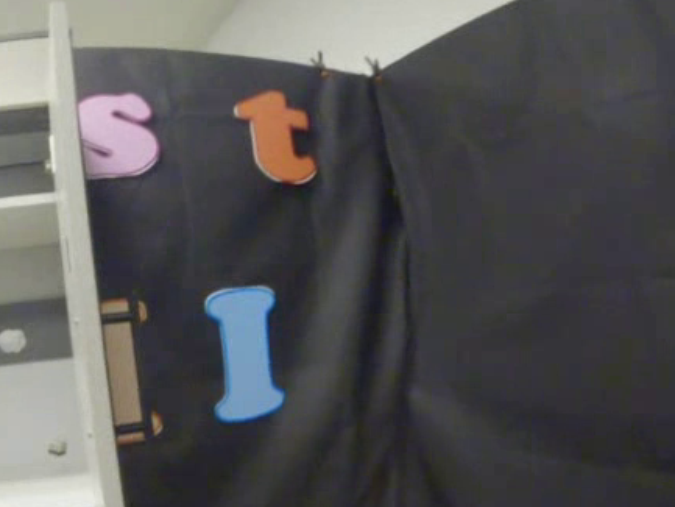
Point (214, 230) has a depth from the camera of 104.9 centimeters.
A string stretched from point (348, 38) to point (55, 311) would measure 148.7 centimeters.
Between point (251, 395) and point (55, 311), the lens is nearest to point (55, 311).
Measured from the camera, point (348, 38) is 169.7 centimeters away.
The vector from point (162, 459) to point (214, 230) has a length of 56.0 centimeters.
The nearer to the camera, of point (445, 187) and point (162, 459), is point (162, 459).
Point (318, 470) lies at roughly 105.2 centimeters from the camera.
